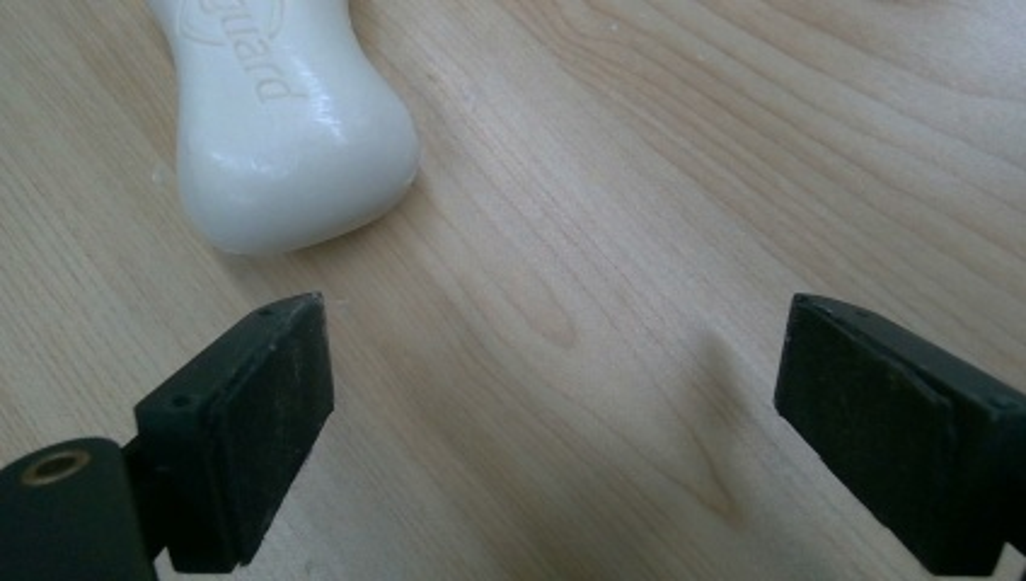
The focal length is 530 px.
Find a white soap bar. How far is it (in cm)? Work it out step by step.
Location: (296, 136)
Edges: (179, 132), (394, 96)
Size in pixels = sqrt((394 - 179)^2 + (132 - 96)^2) = 218 px
Physical size ≈ 4.3 cm
Distance from the camera = focal length * physical size / size in pixels = 530 * 4.3 / 218 = 10.5 cm
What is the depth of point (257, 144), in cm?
10.0
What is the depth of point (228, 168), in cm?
10.0
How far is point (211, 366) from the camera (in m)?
0.07
